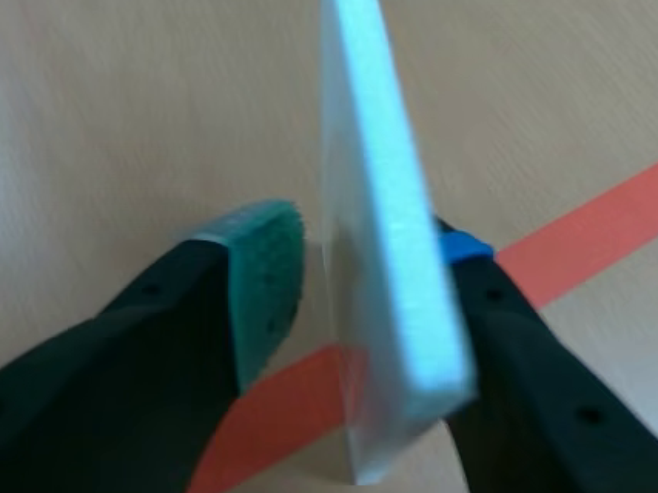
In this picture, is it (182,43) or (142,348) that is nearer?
(142,348)

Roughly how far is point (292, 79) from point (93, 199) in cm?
7.4

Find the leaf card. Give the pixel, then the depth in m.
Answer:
(386, 230), 0.071 m

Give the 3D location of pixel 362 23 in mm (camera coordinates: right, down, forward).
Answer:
(5, -34, 90)

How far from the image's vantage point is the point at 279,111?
200mm

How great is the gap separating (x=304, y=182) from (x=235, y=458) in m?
0.081

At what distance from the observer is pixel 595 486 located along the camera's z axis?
0.177 ft

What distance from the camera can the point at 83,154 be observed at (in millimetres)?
196

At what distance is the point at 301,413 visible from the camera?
0.164 metres

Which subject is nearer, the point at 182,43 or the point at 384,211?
the point at 384,211

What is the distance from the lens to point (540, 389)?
6.7 centimetres

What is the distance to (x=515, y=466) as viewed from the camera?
2.77 inches

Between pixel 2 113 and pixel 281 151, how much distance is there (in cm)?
9.1

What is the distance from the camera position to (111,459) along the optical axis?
0.081m

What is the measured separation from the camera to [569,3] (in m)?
0.215

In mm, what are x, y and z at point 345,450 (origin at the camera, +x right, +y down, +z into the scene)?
(5, 53, 161)
